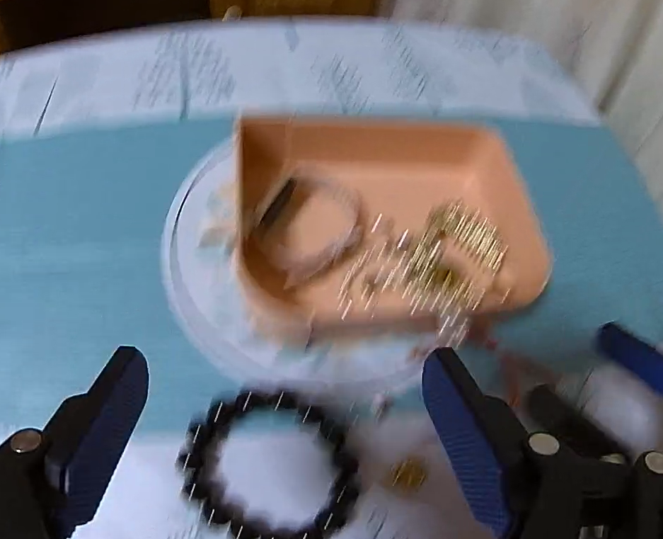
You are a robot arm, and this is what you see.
(1) I'd like the distance from the camera to the spot at x=159, y=228.
Solution: approximately 25.6 cm
(2) I'd like the distance from the camera to the spot at x=402, y=47.
Solution: approximately 38.3 cm
(3) I'd like the distance from the camera to the spot at x=97, y=221.
Solution: approximately 25.2 cm
